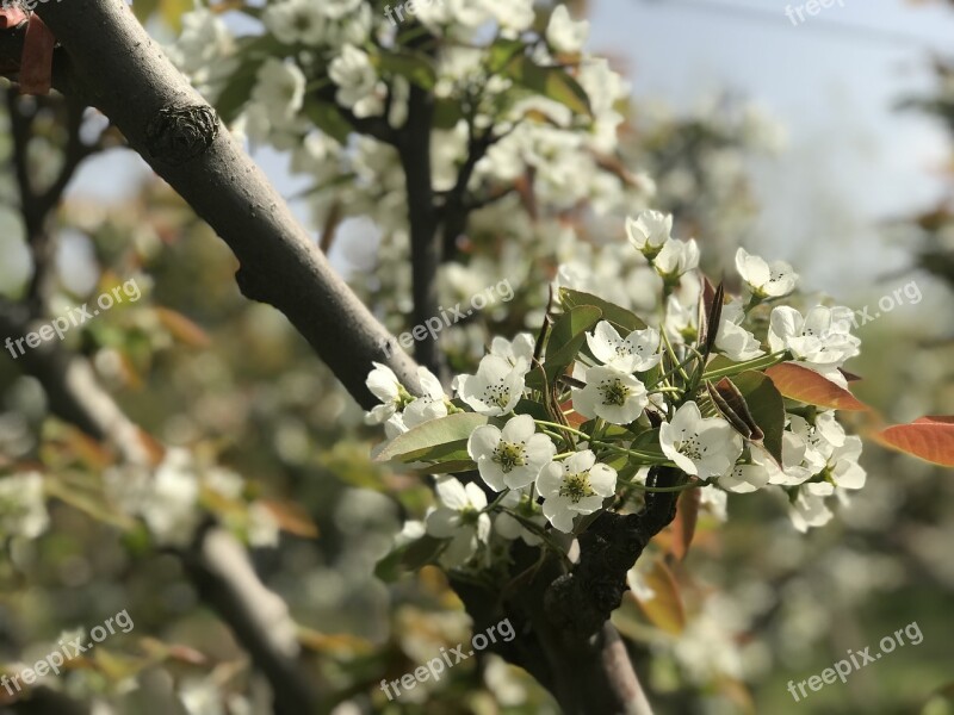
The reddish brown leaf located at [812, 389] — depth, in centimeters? around 53.3 centimeters
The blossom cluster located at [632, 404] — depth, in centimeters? around 52.2 centimeters
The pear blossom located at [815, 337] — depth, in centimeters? around 54.0 centimeters
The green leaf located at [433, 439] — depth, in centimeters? around 52.1 centimeters
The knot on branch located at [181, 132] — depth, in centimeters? around 55.2 centimeters
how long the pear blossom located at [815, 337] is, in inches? around 1.4 inches
